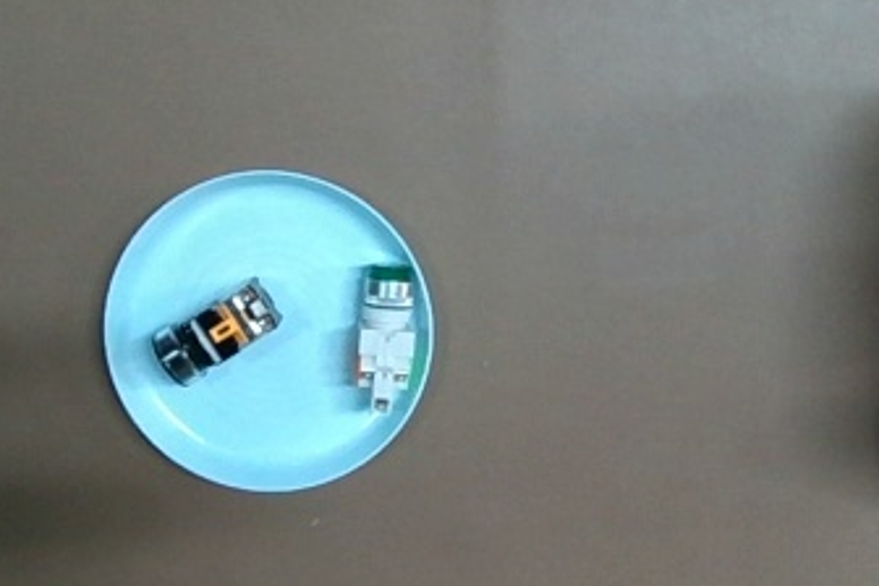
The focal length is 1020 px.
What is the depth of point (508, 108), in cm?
57.1
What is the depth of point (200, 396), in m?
0.594
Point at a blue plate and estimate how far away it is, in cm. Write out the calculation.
Location: (273, 422)
Edge pixels: (103, 330), (432, 330)
Apparent size = 432 - 103 = 329 px
True size ~ 18.7 cm
Depth = focal length * true size / apparent size = 1020 * 18.7 / 329 = 58.0 cm
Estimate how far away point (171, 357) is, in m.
0.559
